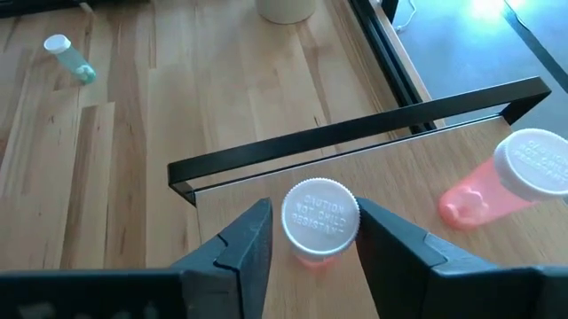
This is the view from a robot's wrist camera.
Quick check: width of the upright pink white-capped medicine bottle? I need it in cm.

2.6 cm

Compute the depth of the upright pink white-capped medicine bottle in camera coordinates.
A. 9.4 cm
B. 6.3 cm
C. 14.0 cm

A

